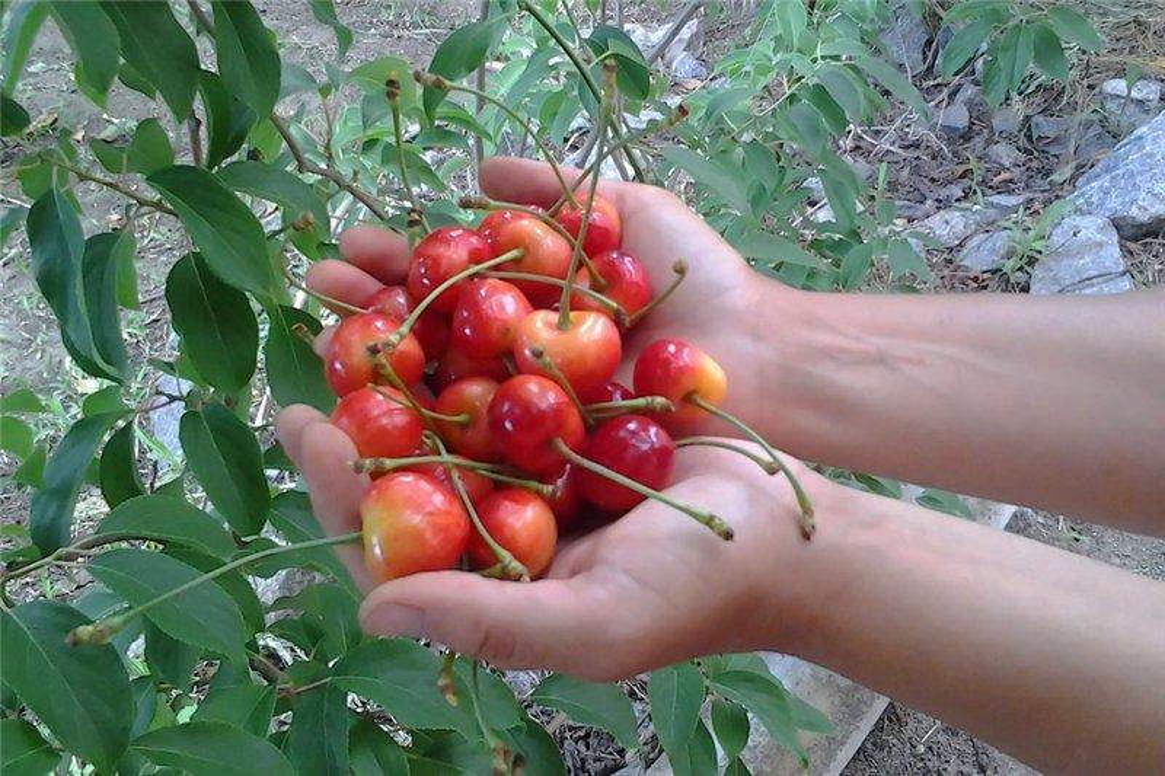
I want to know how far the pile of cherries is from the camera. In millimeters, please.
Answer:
Approximately 346mm.
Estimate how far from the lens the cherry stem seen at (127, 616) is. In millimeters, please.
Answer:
Approximately 284mm.
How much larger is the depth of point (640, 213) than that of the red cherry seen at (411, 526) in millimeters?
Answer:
Approximately 124mm.
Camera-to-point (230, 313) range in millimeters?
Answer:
Approximately 338mm.
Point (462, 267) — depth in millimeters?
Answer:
Approximately 384mm.
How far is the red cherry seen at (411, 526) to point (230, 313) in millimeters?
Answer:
Approximately 67mm.
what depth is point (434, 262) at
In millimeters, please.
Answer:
Approximately 385mm.
